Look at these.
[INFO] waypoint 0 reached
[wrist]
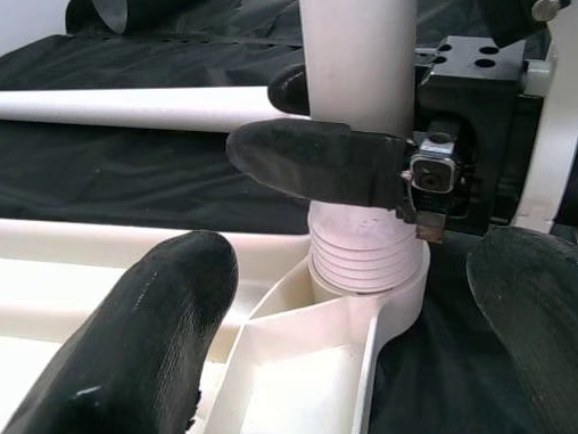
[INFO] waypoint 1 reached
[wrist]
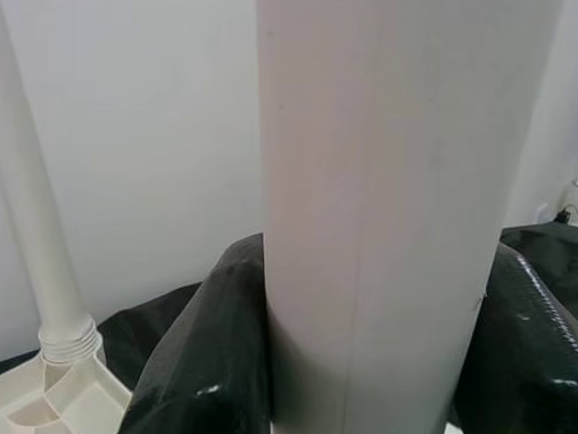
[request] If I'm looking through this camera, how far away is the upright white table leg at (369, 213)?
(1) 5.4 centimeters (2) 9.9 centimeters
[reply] 1
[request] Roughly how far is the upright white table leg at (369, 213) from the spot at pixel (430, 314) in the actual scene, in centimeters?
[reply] 1.6 centimeters
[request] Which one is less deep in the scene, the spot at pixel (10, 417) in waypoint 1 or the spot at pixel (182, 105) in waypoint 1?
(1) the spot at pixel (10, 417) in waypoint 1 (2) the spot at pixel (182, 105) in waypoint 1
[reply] 1
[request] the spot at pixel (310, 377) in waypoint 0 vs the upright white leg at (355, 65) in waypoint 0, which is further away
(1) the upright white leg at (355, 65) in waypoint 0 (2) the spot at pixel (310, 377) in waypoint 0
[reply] 2
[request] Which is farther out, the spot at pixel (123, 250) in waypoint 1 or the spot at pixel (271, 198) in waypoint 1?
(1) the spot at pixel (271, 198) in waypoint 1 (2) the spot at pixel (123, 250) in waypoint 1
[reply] 2
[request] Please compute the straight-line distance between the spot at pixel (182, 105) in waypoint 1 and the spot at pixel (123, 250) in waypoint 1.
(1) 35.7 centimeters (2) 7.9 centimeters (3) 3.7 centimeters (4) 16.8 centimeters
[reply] 4
